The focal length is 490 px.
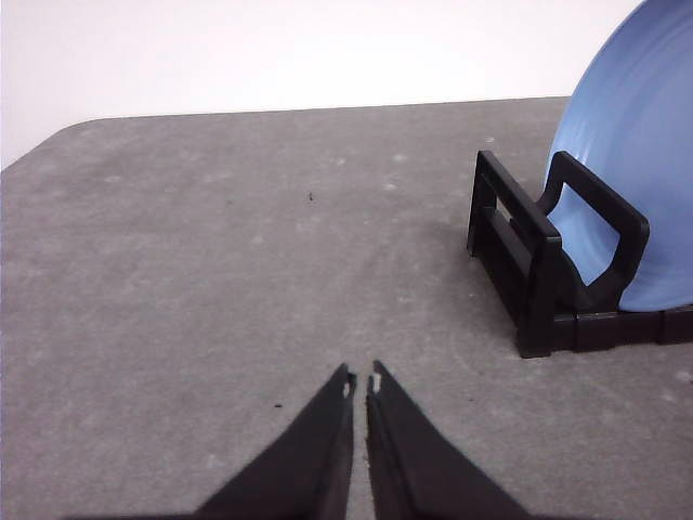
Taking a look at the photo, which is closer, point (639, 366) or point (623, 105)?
point (639, 366)

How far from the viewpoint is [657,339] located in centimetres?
28.5

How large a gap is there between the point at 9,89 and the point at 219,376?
63.3cm

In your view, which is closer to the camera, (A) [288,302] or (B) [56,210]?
(A) [288,302]

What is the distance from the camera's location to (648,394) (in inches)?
10.12

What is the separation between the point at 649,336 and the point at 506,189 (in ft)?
0.384

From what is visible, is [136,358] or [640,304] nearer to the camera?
[640,304]

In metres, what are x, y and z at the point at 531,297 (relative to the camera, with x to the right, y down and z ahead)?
(0.092, 0.021, 0.267)

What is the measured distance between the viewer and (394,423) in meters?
0.093

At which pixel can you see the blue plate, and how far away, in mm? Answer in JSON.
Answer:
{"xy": [639, 163], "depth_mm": 324}

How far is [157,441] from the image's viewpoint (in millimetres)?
245

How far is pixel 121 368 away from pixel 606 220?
0.291 metres

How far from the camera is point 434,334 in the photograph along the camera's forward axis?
30.2 cm

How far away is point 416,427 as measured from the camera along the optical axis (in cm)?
9.1

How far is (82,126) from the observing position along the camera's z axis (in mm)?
678

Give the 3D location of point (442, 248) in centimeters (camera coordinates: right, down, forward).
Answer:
(6.4, -0.8, 38.2)

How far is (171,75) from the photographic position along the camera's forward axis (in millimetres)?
669
